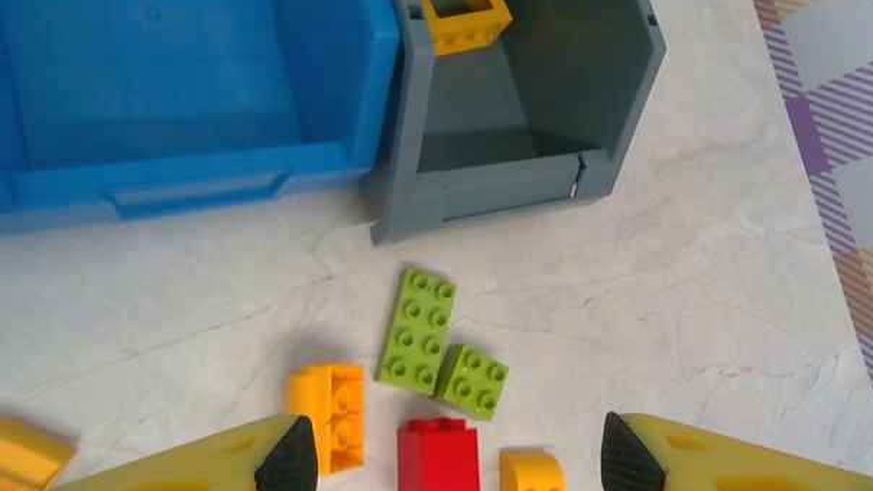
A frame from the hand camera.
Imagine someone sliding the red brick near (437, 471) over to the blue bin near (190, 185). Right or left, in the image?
left

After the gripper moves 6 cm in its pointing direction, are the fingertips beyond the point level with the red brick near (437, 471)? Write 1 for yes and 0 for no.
0

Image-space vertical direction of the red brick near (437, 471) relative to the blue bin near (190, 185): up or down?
down

